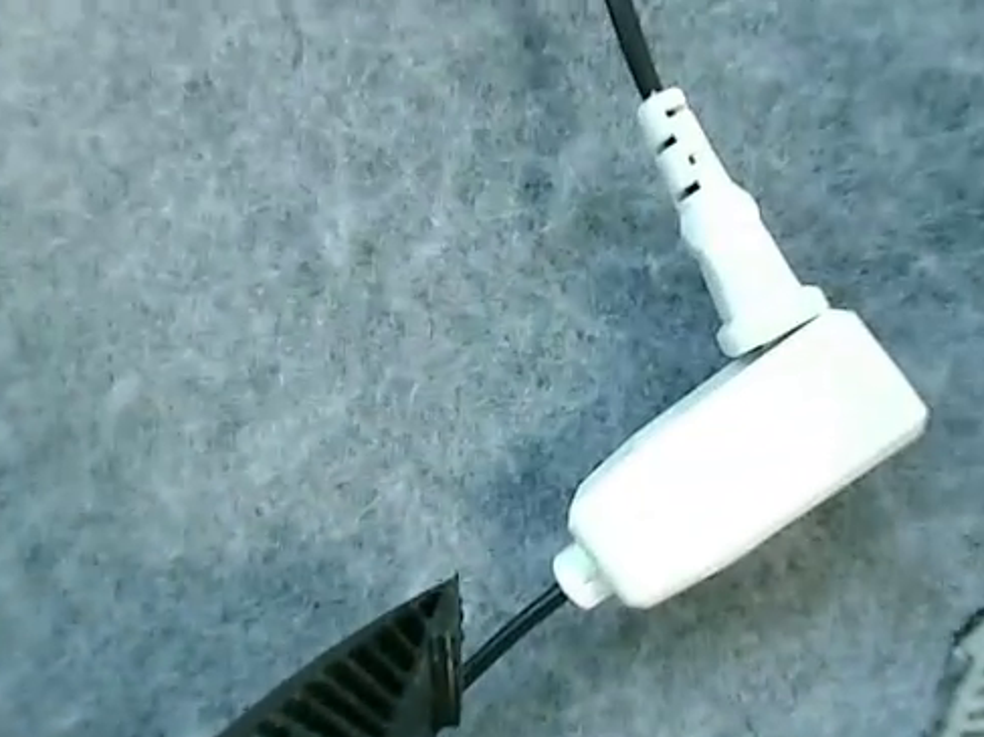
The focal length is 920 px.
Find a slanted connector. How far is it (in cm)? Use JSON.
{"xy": [760, 297], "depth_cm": 14.8}
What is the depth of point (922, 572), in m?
0.172
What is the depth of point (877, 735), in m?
0.176
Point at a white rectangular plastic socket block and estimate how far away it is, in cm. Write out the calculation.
Pixel: (801, 418)
Edges: (680, 402), (769, 534)
Size in pixels = sqrt((769 - 680)^2 + (534 - 402)^2) = 159 px
Real size: about 2.6 cm
Depth = focal length * real size / size in pixels = 920 * 2.6 / 159 = 15.0 cm
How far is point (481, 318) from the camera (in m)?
0.185
